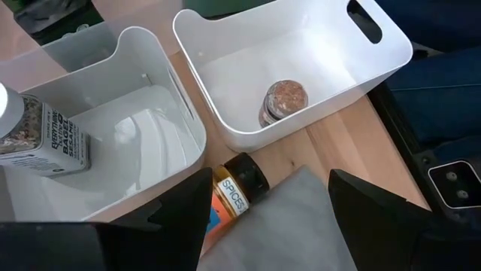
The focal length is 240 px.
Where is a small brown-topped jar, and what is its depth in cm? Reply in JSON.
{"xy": [284, 102], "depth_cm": 22.3}
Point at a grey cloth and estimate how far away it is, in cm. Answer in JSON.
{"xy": [301, 218], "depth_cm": 22.6}
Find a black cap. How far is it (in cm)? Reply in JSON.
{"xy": [249, 176], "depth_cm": 21.1}
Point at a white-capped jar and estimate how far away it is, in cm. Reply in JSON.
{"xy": [37, 139], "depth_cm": 17.4}
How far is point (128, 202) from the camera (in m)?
0.184
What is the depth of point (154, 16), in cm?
30.2
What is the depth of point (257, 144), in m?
0.231
